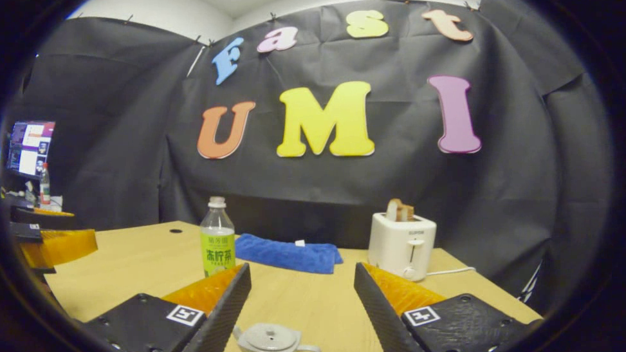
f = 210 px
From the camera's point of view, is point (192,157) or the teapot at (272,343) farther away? point (192,157)
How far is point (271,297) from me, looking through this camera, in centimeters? 33.5 cm
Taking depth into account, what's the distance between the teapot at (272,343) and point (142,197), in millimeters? 1244 mm
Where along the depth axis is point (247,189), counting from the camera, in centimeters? 86.1 cm
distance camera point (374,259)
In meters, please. 0.517 m
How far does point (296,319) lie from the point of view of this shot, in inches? 10.4 in
